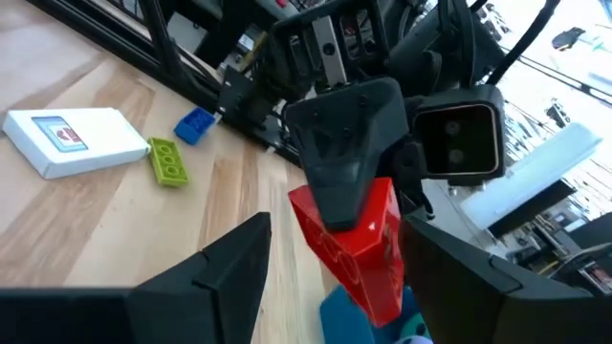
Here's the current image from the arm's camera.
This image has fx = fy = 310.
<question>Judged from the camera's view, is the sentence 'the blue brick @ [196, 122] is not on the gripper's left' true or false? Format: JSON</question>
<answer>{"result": "false"}</answer>
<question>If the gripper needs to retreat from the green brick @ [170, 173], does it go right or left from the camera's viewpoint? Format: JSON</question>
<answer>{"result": "right"}</answer>
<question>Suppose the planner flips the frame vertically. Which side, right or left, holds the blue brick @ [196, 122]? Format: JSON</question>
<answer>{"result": "left"}</answer>
